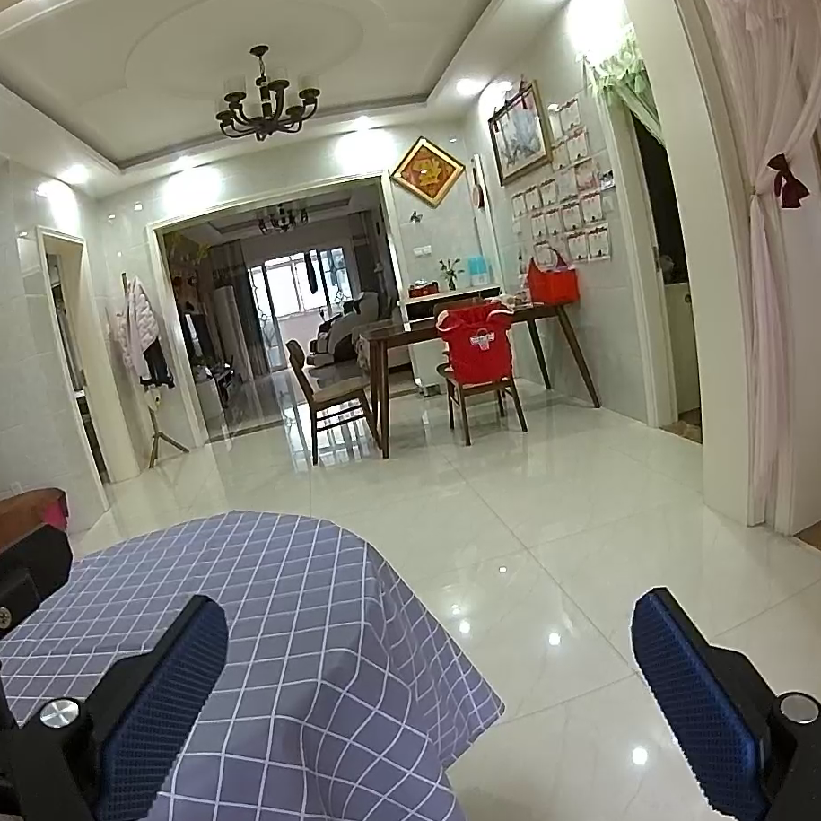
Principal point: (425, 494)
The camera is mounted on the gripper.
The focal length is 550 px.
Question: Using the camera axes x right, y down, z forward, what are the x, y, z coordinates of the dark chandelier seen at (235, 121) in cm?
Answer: [-117.5, -201.0, 277.4]

